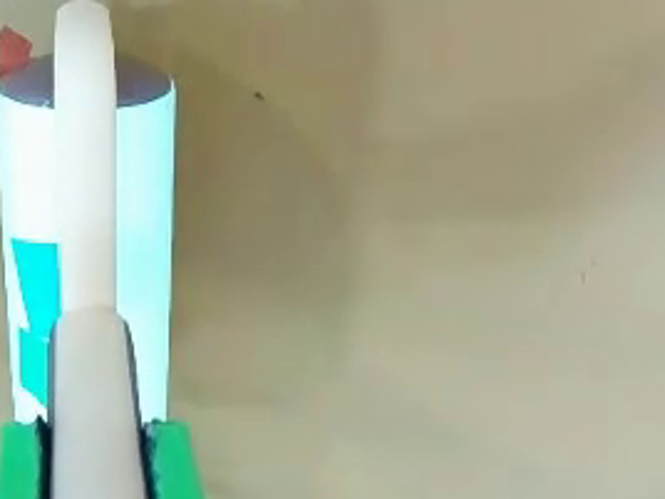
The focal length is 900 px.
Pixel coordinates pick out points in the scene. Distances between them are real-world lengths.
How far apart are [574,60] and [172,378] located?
16.1 cm

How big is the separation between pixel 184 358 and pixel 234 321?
2.3 centimetres

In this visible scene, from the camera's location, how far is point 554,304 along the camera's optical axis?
0.26 meters

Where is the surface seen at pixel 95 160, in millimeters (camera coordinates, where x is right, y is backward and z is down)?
(-43, -161, -16)

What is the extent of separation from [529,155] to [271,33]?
76 mm

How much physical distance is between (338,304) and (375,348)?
0.02 m

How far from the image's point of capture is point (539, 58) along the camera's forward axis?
0.23 m

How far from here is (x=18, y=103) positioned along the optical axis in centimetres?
18.7

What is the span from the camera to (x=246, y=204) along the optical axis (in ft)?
0.84

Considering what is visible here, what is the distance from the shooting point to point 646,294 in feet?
0.82

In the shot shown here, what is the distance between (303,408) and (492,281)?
0.07 m

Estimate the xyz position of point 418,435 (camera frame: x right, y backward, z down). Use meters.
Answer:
(0.029, -0.285, 0.059)

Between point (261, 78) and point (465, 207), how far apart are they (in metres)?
0.07

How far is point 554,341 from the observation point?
0.26 metres

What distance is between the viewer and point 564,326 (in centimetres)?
25.9

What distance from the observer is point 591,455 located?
0.28 metres

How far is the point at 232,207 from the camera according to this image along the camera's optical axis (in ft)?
0.85

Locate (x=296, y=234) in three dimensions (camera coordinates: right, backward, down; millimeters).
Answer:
(-10, -259, -4)
